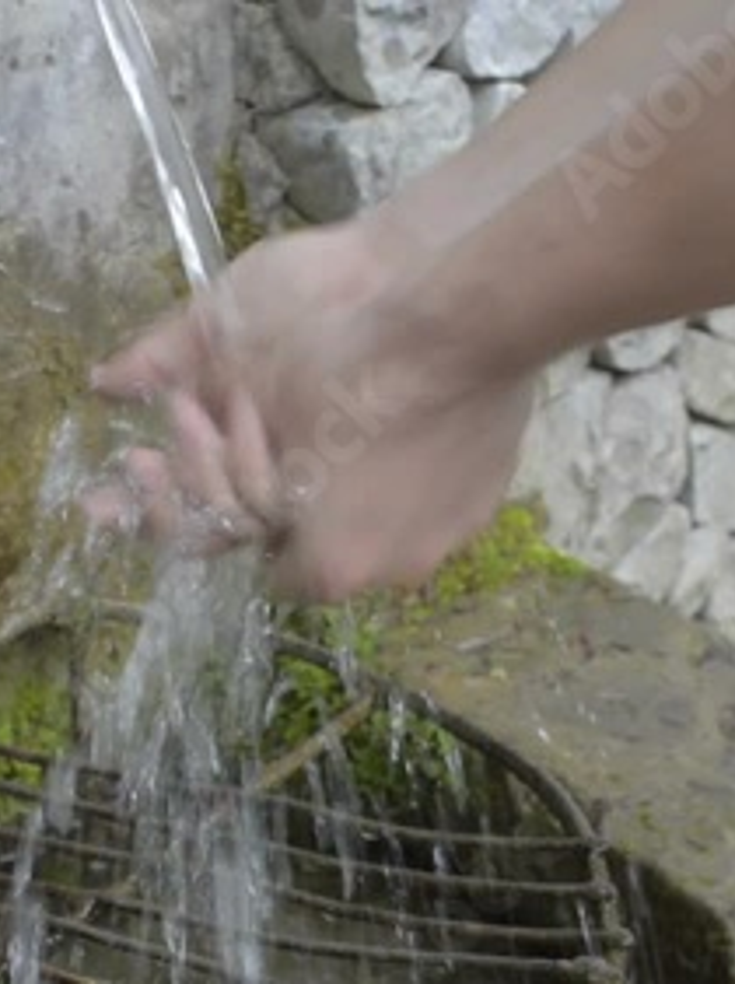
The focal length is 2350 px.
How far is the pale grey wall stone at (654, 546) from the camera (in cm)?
310.2
